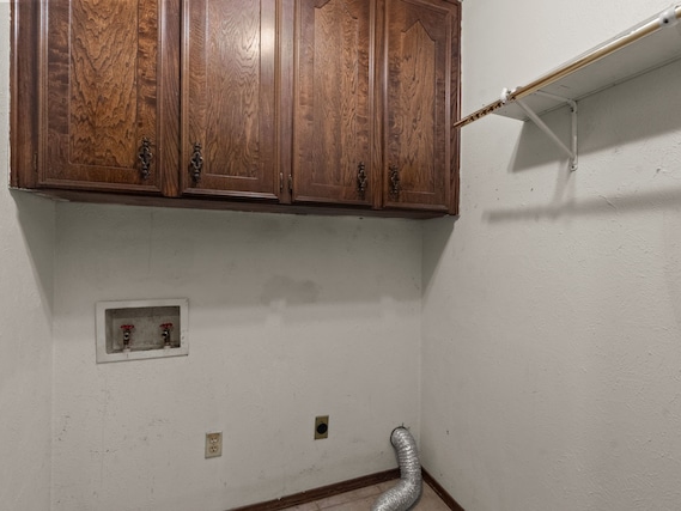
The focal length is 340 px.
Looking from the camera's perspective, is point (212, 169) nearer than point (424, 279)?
Yes

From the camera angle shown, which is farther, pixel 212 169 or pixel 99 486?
pixel 99 486

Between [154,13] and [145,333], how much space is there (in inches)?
47.6

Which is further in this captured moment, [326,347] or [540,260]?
[326,347]

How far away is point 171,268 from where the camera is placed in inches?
60.1

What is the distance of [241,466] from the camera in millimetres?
1620

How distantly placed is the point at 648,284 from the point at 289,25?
144 cm

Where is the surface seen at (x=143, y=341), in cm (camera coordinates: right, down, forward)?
(-85, 37, 152)

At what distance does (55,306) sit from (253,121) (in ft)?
3.48

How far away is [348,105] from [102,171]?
89 cm

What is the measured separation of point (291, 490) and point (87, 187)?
1593 millimetres

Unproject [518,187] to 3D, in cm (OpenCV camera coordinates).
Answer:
(69, -26, 128)

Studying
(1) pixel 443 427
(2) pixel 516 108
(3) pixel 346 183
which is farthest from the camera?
(1) pixel 443 427

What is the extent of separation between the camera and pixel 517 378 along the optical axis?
50.1 inches

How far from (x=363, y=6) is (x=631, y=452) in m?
1.78

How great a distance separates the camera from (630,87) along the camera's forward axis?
0.92 meters

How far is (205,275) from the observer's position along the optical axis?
157 cm

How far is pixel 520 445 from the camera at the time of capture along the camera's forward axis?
4.12 ft

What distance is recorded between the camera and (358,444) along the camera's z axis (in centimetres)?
181

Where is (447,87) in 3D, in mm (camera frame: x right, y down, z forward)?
(488, -765, 1534)

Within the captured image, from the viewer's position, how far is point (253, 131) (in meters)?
1.25

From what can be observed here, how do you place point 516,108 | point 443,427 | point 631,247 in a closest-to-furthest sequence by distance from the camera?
point 631,247 → point 516,108 → point 443,427

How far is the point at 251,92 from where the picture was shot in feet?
4.09
